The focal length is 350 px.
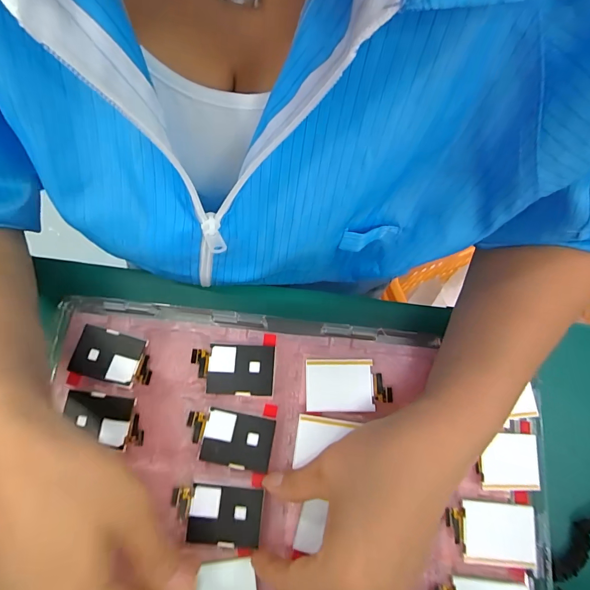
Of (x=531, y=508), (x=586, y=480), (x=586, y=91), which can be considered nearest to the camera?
(x=586, y=91)

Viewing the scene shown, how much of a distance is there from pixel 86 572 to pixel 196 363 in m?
0.12

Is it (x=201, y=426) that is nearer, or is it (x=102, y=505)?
(x=102, y=505)

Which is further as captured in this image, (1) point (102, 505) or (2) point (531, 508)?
(2) point (531, 508)

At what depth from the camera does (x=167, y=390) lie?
242 millimetres

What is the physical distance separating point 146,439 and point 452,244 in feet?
0.78

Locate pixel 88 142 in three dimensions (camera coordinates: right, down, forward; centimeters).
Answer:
(-10.7, -7.8, 18.4)

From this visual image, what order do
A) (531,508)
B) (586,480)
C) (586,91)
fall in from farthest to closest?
(586,480)
(531,508)
(586,91)

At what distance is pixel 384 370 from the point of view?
247 mm

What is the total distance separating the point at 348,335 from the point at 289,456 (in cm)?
9.2

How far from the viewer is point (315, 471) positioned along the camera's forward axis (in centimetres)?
19.6

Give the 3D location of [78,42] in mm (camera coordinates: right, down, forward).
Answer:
(-71, -82, 117)

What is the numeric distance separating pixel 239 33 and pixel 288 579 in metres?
0.27

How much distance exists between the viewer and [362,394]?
332 mm

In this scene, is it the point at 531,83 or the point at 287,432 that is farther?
the point at 287,432

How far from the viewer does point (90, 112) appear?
0.17 metres

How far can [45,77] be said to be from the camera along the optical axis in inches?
6.17

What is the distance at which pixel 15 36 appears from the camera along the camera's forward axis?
14.3 centimetres

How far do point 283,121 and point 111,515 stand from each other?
19.2 cm

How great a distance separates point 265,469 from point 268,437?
0.065ft

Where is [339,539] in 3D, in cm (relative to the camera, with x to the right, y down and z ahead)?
(2.0, 11.1, 15.9)

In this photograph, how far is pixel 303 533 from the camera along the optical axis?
0.716 ft

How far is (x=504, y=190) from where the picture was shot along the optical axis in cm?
18.6
